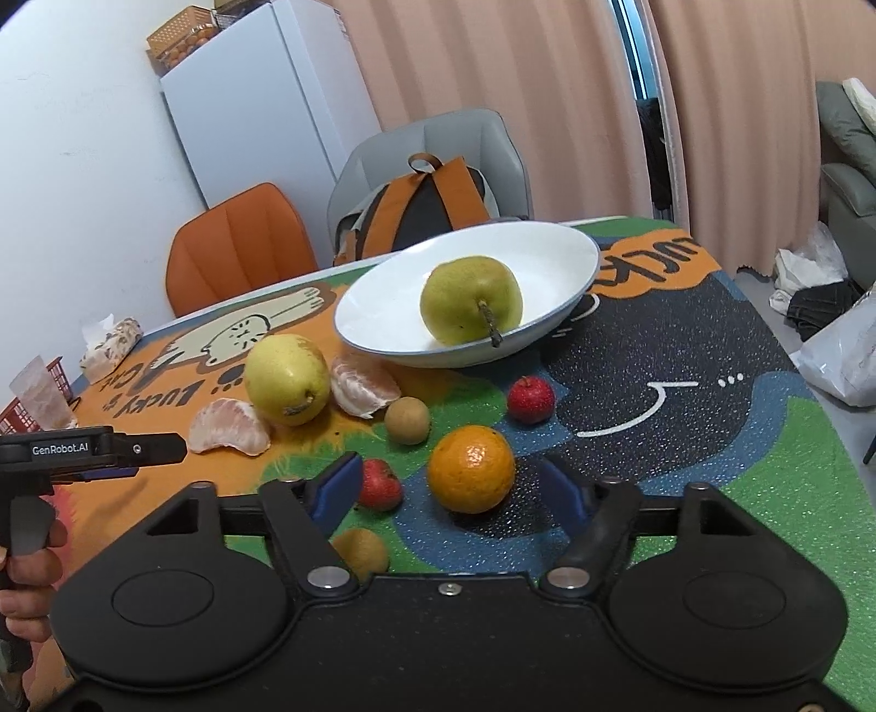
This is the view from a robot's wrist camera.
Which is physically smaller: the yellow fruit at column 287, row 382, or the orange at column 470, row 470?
orange
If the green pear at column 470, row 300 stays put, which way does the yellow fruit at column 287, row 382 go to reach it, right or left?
right
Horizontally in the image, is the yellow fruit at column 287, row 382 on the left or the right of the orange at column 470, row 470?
left
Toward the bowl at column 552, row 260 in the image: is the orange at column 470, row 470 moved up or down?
up
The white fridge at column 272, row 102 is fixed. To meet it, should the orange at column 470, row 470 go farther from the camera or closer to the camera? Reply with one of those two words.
farther
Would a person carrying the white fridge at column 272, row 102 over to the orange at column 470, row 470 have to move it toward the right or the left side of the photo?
right
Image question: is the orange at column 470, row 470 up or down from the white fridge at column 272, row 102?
down
